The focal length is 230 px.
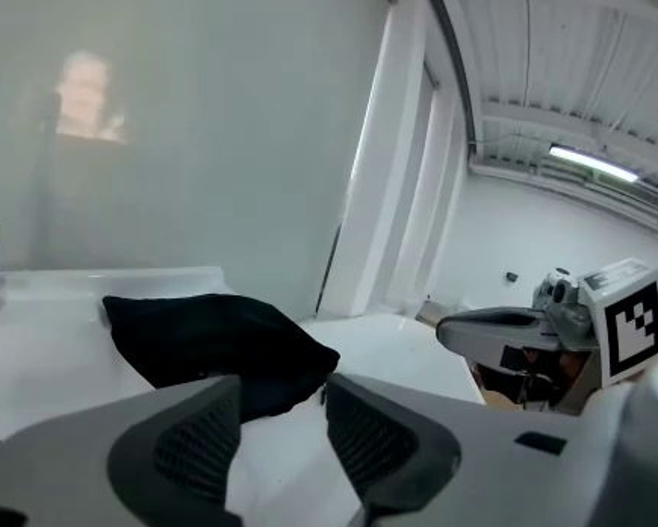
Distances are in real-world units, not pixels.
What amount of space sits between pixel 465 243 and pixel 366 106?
9.268ft

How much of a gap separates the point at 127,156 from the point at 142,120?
0.092m

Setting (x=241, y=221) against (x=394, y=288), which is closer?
(x=241, y=221)

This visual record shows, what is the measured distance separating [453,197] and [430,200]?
0.948 metres

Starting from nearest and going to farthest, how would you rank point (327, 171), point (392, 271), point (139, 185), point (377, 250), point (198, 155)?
point (139, 185) < point (198, 155) < point (327, 171) < point (377, 250) < point (392, 271)

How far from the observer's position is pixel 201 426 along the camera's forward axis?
65 mm

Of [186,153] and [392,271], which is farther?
[392,271]

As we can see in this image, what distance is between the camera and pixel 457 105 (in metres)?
1.936

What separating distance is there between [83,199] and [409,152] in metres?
1.411

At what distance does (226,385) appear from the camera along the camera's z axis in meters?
0.087

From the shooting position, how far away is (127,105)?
0.313 meters

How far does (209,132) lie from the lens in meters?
0.501

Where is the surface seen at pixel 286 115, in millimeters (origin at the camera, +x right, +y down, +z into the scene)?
(-128, -511, 699)

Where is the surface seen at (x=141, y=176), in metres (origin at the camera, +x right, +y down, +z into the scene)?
(-0.417, -0.205, 0.392)

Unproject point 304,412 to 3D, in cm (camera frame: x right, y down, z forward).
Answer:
(-2.3, 18.2, 24.9)

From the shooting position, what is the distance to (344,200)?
1172mm

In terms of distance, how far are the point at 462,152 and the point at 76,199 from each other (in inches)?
127.39

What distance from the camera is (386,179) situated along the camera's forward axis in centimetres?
111.8

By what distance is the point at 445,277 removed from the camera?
335.3 cm

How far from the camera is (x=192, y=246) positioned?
0.559m

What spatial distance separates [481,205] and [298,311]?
3292 millimetres

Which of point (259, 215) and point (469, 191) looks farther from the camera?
point (469, 191)

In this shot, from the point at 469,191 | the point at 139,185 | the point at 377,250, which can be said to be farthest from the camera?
the point at 469,191
